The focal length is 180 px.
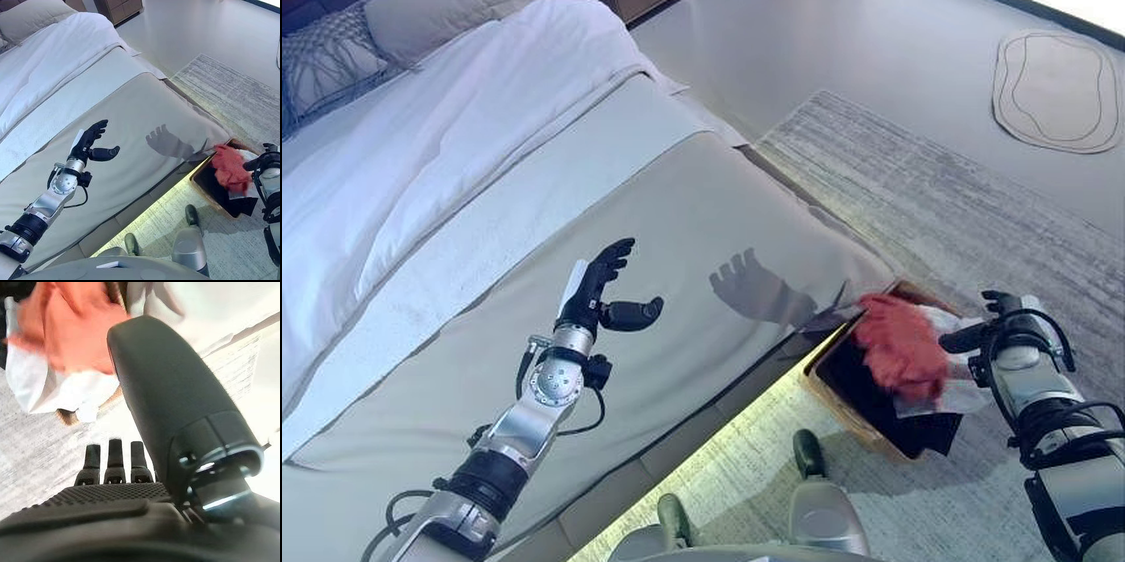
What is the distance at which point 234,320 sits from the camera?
383 millimetres

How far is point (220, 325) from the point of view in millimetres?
390

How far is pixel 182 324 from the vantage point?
14.98 inches

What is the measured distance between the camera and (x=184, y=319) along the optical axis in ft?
1.220

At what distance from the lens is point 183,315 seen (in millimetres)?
364
